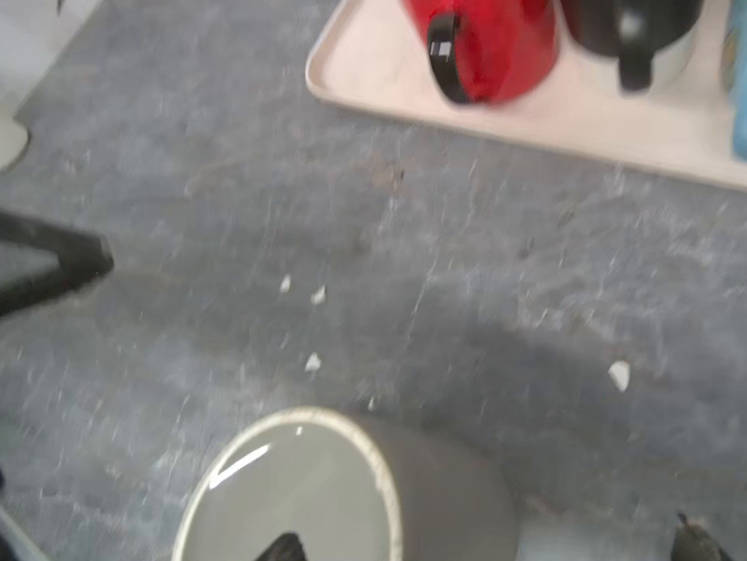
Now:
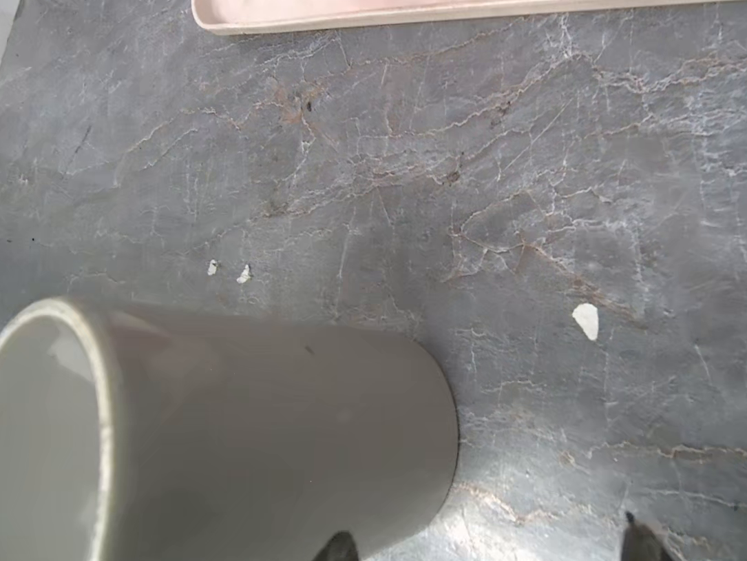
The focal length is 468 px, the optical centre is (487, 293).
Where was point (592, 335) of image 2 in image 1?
[623, 386]
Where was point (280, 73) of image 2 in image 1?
[377, 143]
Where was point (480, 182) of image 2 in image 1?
[546, 263]
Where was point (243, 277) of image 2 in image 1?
[318, 296]
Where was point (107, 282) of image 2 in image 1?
[160, 277]
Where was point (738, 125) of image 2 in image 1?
[732, 264]
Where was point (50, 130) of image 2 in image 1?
[113, 130]
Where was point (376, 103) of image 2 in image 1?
[463, 187]
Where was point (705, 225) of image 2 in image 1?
[707, 324]
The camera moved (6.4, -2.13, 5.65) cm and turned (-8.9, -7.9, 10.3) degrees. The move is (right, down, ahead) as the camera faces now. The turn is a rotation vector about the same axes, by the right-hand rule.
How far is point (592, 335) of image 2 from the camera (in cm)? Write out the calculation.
Same point in image 1: (623, 386)
Lens distortion: small
Corrected for the turn = (623, 386) rotated by (8.9, 7.9, -10.3) degrees = (702, 283)
Disparity in x = 702 - 592 = 110 px
Pixels from centre = 702 - 487 = 215 px
Depth = (focal length * move right - pixels from centre * move ahead) / disparity = (468 * 6.4 - 215 * 5.65) / 110 = (2995.2 - 1214.75) / 110 = 1780.45 / 110 = 16.2 cm
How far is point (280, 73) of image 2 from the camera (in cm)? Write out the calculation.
Same point in image 1: (377, 143)
Lens distortion: small, but non-square pixels can throw off triangulation
Depth by eye ≈ 26.7 cm
